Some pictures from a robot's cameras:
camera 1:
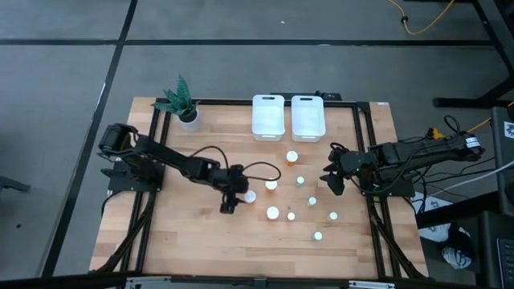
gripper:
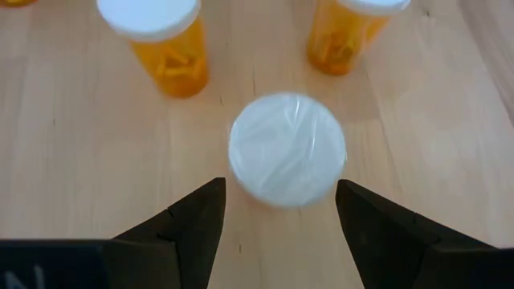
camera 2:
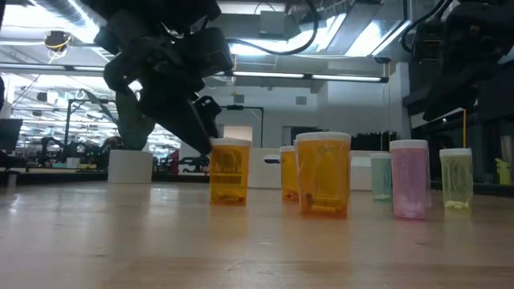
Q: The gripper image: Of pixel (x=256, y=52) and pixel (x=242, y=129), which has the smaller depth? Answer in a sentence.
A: Between pixel (x=256, y=52) and pixel (x=242, y=129), the one more in the foreground is pixel (x=242, y=129).
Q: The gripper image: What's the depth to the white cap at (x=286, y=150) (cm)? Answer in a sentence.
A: The white cap at (x=286, y=150) sits 10.3 cm from the camera.
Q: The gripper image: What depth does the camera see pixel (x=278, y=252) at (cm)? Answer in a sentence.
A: The distance between the lens and pixel (x=278, y=252) is 15.0 cm.
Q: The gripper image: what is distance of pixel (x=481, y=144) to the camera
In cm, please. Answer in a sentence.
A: The camera is separated from pixel (x=481, y=144) by 17.8 cm.
